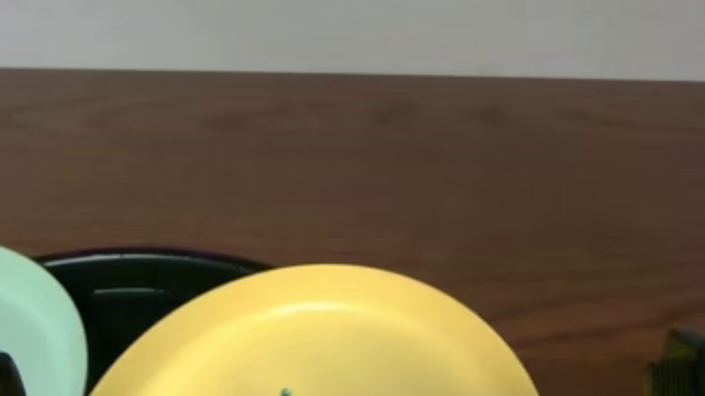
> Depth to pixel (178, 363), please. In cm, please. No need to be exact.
28 centimetres
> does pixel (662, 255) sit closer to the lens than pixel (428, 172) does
Yes
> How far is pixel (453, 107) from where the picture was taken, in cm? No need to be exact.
55 centimetres
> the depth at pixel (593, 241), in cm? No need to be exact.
40 centimetres
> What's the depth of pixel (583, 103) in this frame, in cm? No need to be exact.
56 centimetres
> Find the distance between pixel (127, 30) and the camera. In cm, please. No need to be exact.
58 centimetres
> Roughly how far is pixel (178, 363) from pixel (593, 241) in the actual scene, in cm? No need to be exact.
26 centimetres
